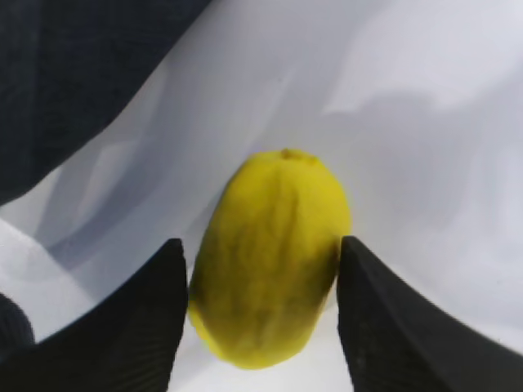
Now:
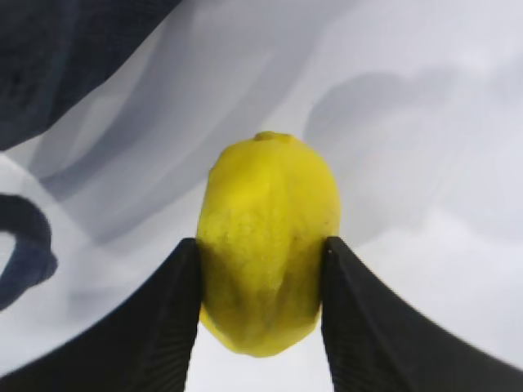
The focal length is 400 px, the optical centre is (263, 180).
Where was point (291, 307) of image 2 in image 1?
moved
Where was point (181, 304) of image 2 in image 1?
on the gripper
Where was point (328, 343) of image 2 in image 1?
on the gripper
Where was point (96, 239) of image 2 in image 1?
hidden
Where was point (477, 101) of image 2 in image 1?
out of view
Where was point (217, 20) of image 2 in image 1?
[228, 42]
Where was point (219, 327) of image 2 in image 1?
moved
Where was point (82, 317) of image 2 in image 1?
out of view
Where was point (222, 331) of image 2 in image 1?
moved
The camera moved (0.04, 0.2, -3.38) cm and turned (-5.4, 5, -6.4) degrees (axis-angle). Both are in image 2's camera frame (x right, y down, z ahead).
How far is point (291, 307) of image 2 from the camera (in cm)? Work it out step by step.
Match in image 1: it moved, so can't triangulate
Estimated depth ≈ 10.7 cm
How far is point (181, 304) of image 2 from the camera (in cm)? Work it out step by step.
Match in image 1: it moves with the camera, so can't triangulate
Estimated depth ≈ 9.1 cm
